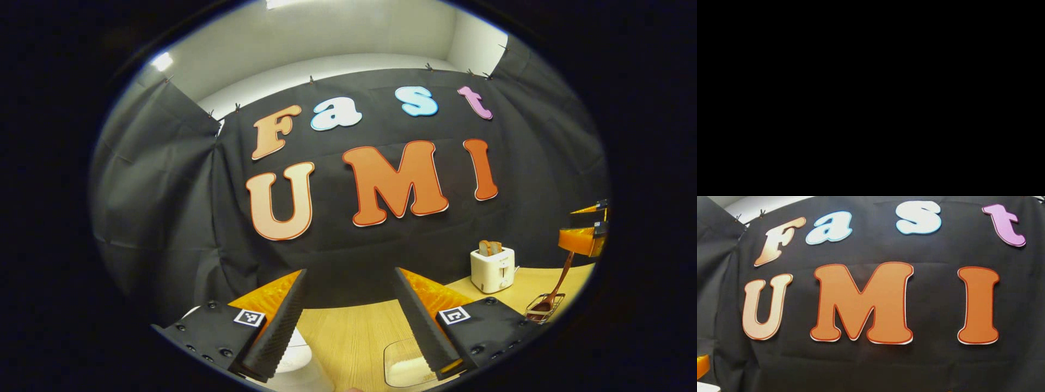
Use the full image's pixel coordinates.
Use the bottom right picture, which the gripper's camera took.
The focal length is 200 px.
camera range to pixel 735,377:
684 millimeters
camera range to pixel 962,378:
523 millimeters
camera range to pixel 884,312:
629 millimeters
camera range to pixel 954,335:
568 millimeters
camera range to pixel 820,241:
787 millimeters
